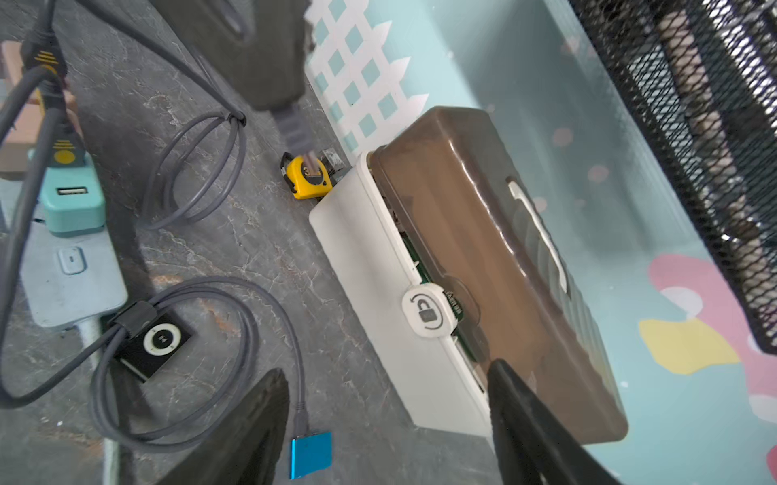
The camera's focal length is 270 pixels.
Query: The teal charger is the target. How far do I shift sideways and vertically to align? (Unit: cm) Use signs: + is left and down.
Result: [19.3, -3.2]
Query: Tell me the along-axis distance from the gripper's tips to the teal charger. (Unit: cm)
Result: 9.4
